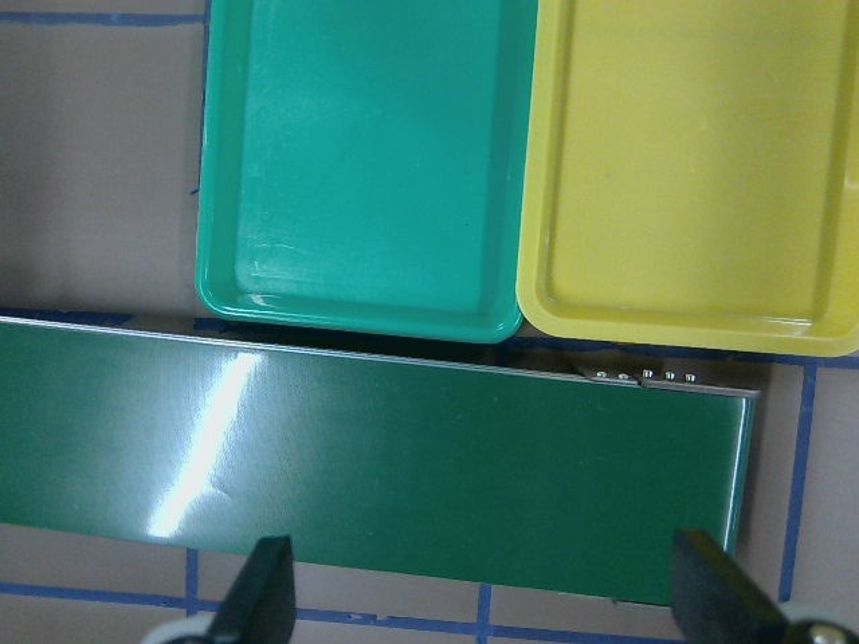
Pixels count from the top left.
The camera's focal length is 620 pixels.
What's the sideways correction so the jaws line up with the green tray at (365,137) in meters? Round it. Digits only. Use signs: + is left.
0.06
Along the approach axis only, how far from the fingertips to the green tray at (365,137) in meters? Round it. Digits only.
0.34
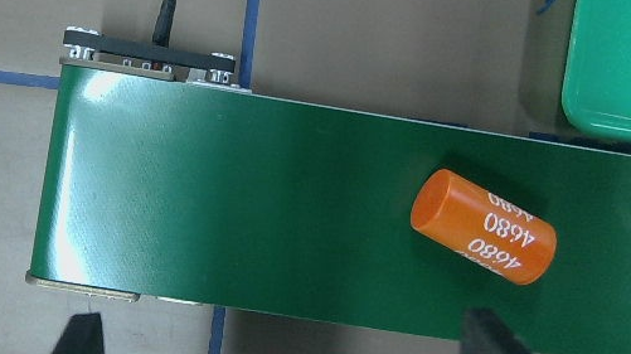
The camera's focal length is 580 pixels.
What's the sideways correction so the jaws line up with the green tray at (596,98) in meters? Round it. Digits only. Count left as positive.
-0.29
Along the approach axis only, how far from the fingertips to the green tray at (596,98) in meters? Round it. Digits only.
0.33
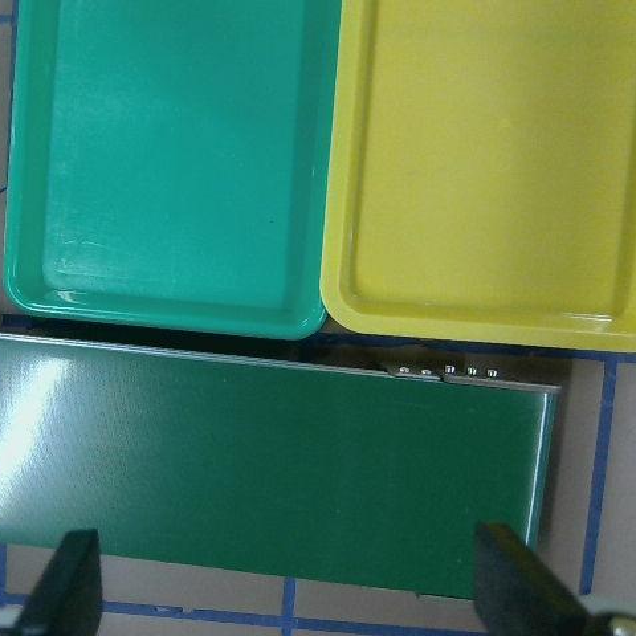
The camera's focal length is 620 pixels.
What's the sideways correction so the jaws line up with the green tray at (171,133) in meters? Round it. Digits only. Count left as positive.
0.06
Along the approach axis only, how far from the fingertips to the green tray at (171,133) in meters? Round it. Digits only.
0.34
